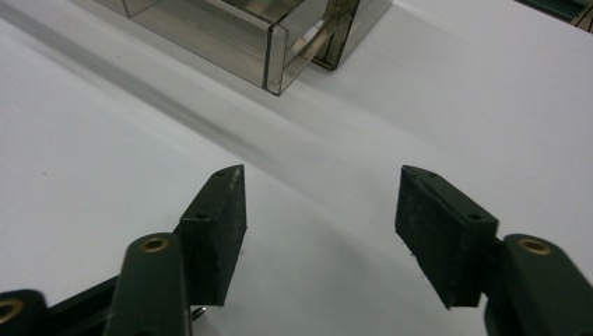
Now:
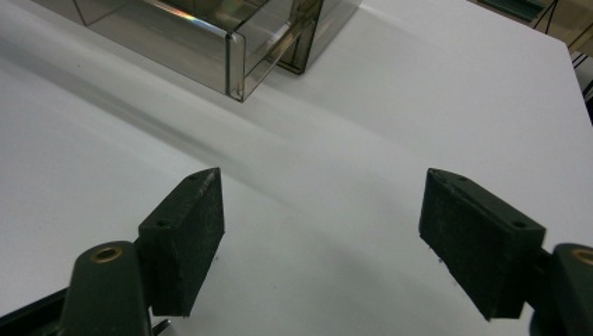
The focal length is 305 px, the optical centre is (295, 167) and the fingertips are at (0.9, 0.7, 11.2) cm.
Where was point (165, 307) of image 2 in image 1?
[202, 297]
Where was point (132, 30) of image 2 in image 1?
[172, 22]
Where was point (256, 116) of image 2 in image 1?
[288, 111]
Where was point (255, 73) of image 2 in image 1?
[289, 68]
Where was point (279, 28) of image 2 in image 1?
[315, 23]
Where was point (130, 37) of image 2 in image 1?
[170, 29]
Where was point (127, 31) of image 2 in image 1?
[168, 23]
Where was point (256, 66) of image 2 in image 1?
[292, 61]
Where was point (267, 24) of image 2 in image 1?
[304, 19]
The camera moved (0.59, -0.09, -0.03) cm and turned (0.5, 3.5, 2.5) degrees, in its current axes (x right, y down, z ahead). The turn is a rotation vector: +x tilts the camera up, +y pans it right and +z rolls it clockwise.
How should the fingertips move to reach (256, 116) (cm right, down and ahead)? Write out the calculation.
Same point in image 1: (288, 111)
Lens distortion: small
Corrected for the turn = (288, 111) rotated by (-0.5, -3.5, -2.5) degrees = (267, 114)
Shift in x = 267 − 256 = 11 px
Pixels from centre = 267 − 295 = -28 px
Depth = (focal length × move right − pixels from centre × move ahead) ÷ shift = (305 × 0.59 − (-28) × (-0.03)) ÷ 11 = (179.95 − 0.84) ÷ 11 = 179.11 ÷ 11 = 16.3 cm
Right of the camera = (x − centre x) × depth ÷ focal length = (256 − 295) × 16.3 ÷ 305 = -2.1 cm
Down from the camera = (y − centre y) × depth ÷ focal length = (116 − 167) × 16.3 ÷ 305 = -2.7 cm
From the fingertips = (right, down, depth) − fingertips = (-2.1, -2.7, 16.3) − (0.9, 0.7, 11.2) = (-3.0, -3.4, 5.1) cm
If I closed now, would that point be between the fingertips? no
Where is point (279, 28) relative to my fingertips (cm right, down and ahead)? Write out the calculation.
Same point in image 1: (315, 23)
Lens distortion: small, but there's too little parallax to triangulate reliably
Depth by eye ≈ 13.7 cm
Right of the camera = (x − centre x) × depth ÷ focal length = (279 − 295) × 13.7 ÷ 305 = -0.7 cm
Down from the camera = (y − centre y) × depth ÷ focal length = (28 − 167) × 13.7 ÷ 305 = -6.2 cm
From the fingertips = (right, down, depth) − fingertips = (-0.7, -6.2, 13.7) − (0.9, 0.7, 11.2) = (-1.6, -6.9, 2.5) cm
If I closed now, would that point be between the fingertips? no
